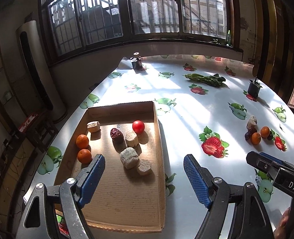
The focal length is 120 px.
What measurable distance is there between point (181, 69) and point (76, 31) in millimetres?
1701

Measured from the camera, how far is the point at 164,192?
0.513ft

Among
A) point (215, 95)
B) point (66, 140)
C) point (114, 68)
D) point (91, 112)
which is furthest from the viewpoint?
point (114, 68)

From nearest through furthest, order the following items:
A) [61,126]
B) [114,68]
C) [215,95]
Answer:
[215,95]
[114,68]
[61,126]

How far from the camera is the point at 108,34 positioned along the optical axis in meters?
1.280

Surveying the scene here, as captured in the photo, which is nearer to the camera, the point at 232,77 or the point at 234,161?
the point at 234,161

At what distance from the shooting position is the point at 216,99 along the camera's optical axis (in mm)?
379

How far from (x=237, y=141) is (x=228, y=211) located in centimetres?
17.5

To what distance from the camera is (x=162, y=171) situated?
0.185m

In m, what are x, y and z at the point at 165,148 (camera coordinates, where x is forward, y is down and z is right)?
(0.258, 0.062, 0.040)

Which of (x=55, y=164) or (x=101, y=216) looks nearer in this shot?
(x=101, y=216)

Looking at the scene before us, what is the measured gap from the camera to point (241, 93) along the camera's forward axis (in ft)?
1.325

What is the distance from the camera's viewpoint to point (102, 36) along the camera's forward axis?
130.1 cm

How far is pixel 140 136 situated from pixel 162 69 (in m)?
0.485

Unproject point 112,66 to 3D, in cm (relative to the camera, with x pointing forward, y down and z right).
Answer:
(137.1, -65.6, -43.1)

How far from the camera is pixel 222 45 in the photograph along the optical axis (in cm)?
97.4

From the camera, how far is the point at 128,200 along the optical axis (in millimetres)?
177

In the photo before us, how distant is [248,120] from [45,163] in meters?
0.599

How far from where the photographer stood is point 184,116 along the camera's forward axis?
1.074 feet

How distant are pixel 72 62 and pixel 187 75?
1603 mm

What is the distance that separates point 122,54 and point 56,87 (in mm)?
1301

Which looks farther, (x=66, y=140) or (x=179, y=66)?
(x=179, y=66)

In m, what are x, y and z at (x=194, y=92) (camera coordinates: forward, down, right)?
(0.419, -0.100, 0.176)
